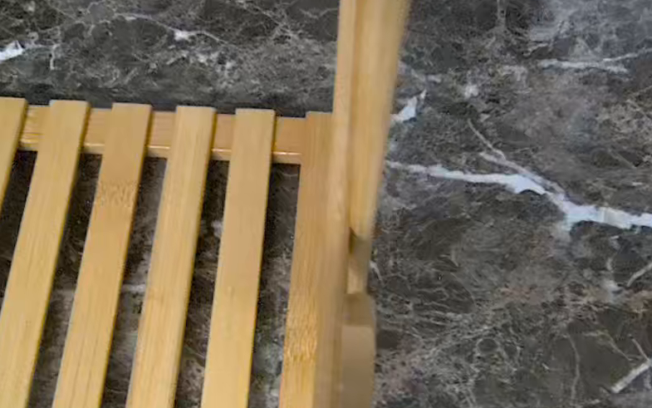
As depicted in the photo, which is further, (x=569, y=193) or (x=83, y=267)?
(x=569, y=193)

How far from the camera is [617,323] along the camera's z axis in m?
0.257

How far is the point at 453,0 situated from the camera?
323 mm

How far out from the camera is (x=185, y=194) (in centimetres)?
26.3

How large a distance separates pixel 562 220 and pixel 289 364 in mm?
150

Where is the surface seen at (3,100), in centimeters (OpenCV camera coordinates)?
(-15.9, -4.7, 28.3)

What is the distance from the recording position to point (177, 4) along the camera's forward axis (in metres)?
0.327

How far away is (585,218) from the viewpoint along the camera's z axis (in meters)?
0.276

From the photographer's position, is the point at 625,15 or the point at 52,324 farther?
the point at 625,15

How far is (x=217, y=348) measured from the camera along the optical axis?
238 mm

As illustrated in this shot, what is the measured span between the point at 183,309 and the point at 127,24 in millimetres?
165

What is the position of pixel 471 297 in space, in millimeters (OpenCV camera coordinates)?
(69, 42, 263)

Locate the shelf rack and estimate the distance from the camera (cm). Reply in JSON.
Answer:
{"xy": [87, 334], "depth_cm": 24.2}

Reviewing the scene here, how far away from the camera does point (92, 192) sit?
0.910 feet

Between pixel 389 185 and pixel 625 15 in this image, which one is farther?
pixel 625 15

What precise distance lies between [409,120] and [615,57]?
119 mm

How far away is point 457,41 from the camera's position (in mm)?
314

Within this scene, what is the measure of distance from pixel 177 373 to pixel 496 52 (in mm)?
226
